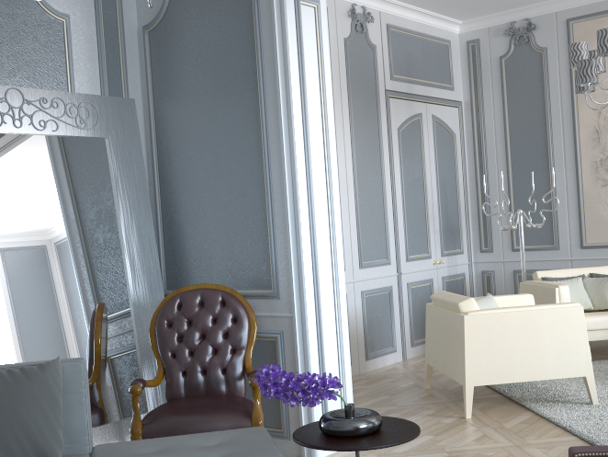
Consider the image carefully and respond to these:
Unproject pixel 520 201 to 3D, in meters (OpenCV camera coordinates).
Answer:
(1.82, -0.22, 6.89)

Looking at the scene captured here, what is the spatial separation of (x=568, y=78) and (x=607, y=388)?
2848 millimetres

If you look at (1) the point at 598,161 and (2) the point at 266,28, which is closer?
(2) the point at 266,28

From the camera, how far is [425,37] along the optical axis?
265 inches

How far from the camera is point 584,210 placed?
21.5 ft

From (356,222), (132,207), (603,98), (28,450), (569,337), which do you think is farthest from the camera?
(603,98)

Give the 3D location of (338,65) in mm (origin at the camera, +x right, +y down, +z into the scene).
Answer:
(243, -1148, 5780)

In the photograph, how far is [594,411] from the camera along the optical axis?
4227mm

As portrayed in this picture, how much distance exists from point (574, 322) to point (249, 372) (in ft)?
6.07

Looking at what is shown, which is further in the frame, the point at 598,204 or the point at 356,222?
the point at 598,204

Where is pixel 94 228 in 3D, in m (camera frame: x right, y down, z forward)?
(-1.01, 0.00, 3.91)

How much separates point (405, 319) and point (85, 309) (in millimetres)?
3091

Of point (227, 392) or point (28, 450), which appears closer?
point (28, 450)

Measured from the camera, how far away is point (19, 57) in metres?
3.78

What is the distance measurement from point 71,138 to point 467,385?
2.38 meters

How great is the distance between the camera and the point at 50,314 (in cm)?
364

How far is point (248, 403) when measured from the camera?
354cm

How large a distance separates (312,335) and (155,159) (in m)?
1.31

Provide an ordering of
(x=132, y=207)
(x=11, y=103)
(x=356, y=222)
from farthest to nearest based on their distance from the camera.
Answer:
(x=356, y=222) → (x=132, y=207) → (x=11, y=103)

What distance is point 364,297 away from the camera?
585 centimetres

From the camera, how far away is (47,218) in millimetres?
3720

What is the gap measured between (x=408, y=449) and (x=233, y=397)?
0.86 metres

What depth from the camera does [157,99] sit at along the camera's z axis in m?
4.27
